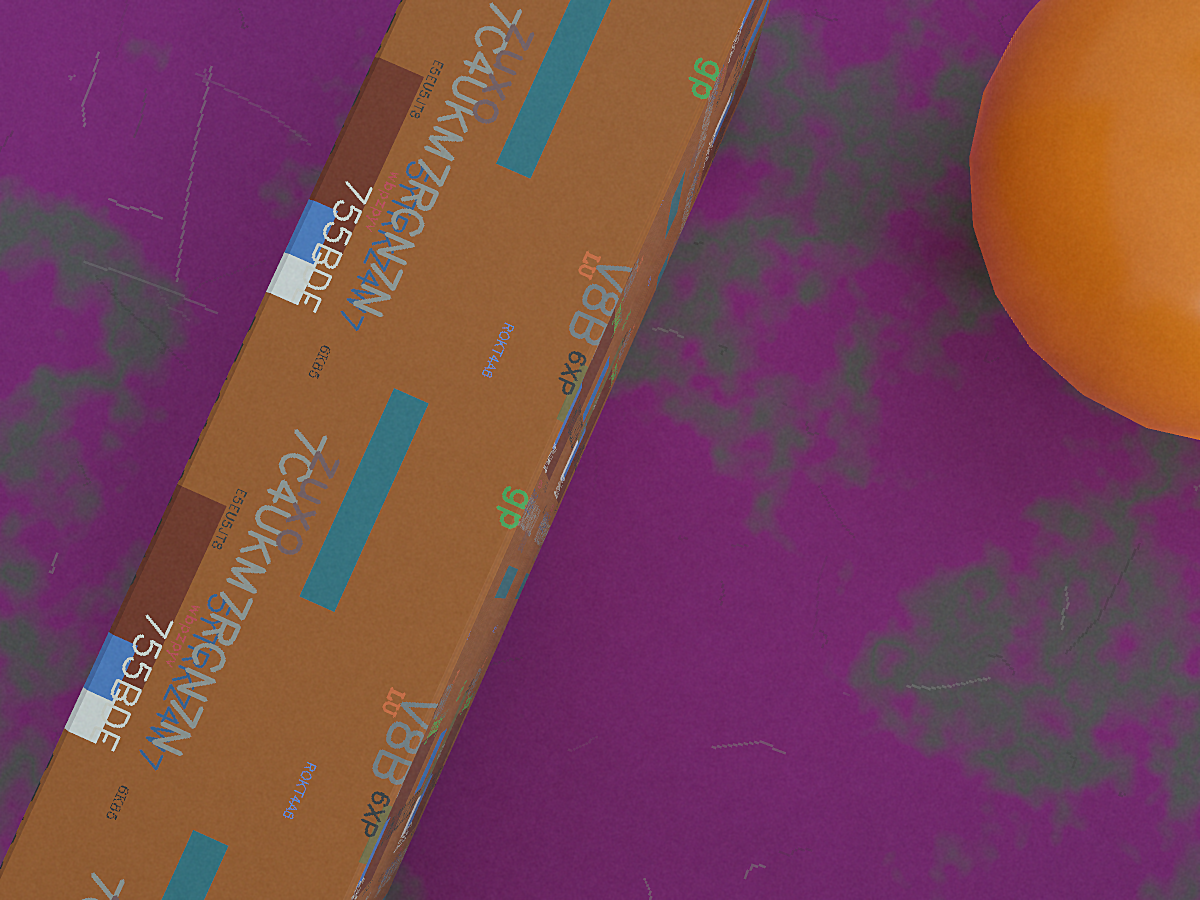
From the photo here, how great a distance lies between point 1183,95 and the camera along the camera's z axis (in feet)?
0.788

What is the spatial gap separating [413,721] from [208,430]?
4.2 cm

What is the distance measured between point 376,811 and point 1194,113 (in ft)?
0.450

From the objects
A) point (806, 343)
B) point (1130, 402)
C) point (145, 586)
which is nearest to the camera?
point (145, 586)

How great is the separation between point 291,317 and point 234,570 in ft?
0.101

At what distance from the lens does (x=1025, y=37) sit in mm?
266

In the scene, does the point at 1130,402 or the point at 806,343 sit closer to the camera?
the point at 1130,402

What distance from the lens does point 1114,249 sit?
0.247 m

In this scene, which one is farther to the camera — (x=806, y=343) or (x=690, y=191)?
(x=806, y=343)

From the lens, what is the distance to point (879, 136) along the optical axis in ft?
1.020

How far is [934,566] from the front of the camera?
1.000 feet

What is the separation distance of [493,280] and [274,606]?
0.047 m

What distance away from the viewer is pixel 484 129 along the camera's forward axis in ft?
0.725

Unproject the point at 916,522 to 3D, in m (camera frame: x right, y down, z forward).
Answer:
(0.053, 0.012, 0.305)

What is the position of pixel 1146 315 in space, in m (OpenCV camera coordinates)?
(0.074, -0.018, 0.249)

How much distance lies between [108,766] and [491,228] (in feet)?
0.255

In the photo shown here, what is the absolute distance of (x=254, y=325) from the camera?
219mm

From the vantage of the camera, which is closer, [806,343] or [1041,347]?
[1041,347]

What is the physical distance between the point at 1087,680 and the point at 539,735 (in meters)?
0.091

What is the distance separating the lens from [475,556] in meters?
0.217

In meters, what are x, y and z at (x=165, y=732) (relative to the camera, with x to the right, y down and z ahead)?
(-0.051, 0.033, 0.215)

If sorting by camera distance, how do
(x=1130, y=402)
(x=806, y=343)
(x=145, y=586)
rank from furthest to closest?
(x=806, y=343)
(x=1130, y=402)
(x=145, y=586)

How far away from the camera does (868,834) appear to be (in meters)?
0.301
